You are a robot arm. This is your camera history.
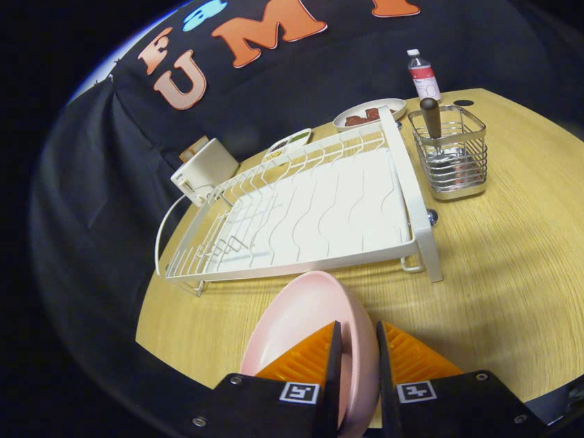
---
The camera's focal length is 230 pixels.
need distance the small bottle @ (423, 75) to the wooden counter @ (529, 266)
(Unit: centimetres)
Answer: 51.3 centimeters
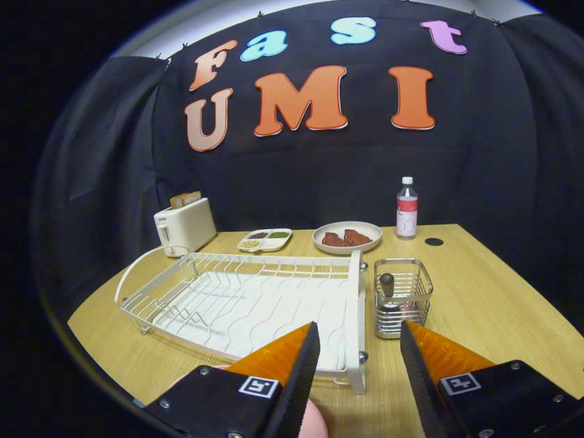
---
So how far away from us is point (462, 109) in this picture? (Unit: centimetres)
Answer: 51.2 centimeters
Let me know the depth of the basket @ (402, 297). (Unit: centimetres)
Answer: 20.9 centimeters
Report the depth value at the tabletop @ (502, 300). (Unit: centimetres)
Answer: 22.2 centimeters
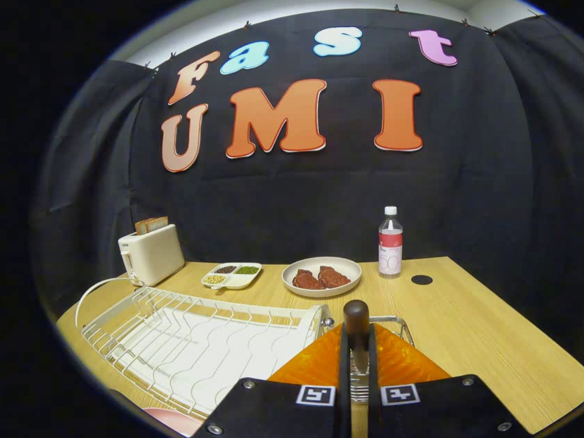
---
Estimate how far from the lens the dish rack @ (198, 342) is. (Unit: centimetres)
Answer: 29.5 centimeters
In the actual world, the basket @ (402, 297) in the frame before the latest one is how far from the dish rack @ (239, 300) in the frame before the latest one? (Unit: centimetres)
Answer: 28.4 centimeters
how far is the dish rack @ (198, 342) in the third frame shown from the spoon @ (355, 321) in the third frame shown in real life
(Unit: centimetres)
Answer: 31.2 centimeters
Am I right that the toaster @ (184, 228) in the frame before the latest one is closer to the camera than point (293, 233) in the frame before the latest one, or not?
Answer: Yes
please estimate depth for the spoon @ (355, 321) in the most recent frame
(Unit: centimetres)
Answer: 11.2 centimeters
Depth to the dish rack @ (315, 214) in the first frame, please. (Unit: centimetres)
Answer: 32.7 centimeters
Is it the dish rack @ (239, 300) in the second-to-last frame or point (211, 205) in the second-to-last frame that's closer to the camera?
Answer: The dish rack @ (239, 300) in the second-to-last frame
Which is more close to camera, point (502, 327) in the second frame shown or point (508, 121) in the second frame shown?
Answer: Point (502, 327) in the second frame shown
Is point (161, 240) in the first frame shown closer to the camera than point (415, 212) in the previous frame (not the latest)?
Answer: No
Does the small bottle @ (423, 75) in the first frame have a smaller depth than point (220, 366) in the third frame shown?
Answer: No
